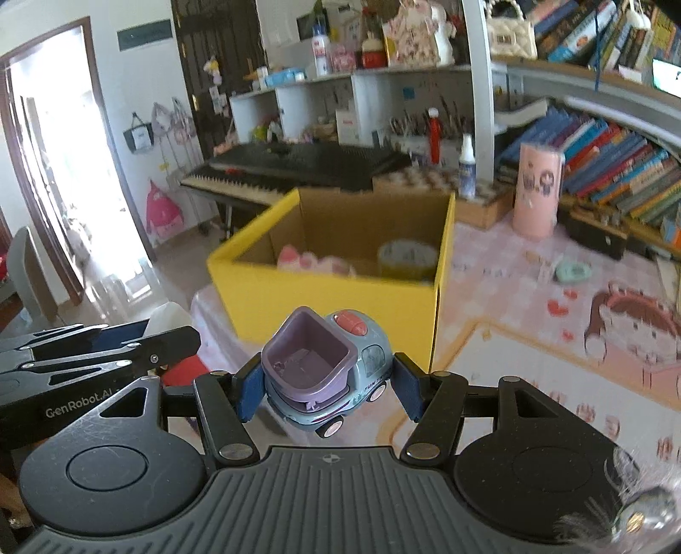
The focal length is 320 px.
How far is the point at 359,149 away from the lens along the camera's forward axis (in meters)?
0.862

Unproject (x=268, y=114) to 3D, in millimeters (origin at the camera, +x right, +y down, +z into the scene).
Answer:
(-303, -829, 1399)

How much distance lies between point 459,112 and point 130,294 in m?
2.277

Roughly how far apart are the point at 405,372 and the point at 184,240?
2750 millimetres

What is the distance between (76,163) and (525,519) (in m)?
3.392

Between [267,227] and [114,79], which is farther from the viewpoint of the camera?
[114,79]

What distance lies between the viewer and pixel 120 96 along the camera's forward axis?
5.607 ft

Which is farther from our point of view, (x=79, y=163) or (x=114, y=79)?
(x=79, y=163)

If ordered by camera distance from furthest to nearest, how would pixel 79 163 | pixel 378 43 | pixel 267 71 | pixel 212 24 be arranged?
1. pixel 79 163
2. pixel 212 24
3. pixel 267 71
4. pixel 378 43

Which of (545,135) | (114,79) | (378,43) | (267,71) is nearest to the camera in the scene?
(545,135)

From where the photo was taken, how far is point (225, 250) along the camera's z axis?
34.5cm

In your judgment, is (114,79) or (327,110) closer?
(327,110)

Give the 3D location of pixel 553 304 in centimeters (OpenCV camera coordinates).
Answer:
(30.3, 3.0, 35.2)

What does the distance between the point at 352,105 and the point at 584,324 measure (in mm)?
973

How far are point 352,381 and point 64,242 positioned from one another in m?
3.276

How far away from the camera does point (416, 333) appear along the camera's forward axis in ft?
0.884

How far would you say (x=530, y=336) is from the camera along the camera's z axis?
31.9 centimetres

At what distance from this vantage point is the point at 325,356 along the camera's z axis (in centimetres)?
11.9

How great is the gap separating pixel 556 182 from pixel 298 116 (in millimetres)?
1018

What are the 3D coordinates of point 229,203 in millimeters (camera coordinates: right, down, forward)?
(-308, -242, 923)

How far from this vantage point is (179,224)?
2402 millimetres

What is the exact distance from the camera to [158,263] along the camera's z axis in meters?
2.313

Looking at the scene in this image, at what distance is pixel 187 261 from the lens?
222.2cm
